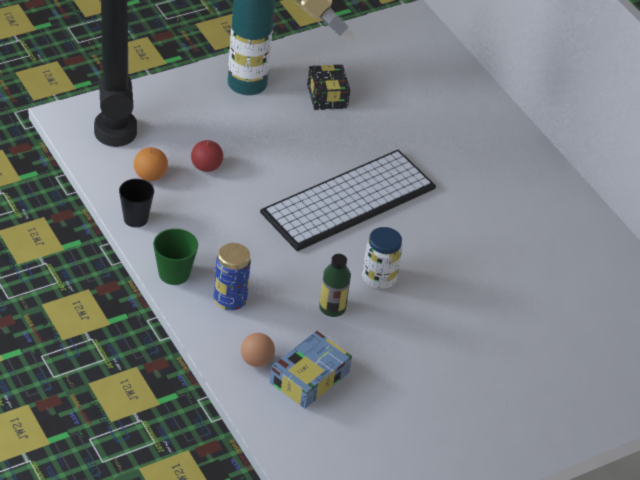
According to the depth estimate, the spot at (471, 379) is 12 feet from the camera.
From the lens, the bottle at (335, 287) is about 12 feet away.
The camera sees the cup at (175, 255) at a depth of 12 feet.
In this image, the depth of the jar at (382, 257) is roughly 12 feet.
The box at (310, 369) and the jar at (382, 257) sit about 1 foot from each other.
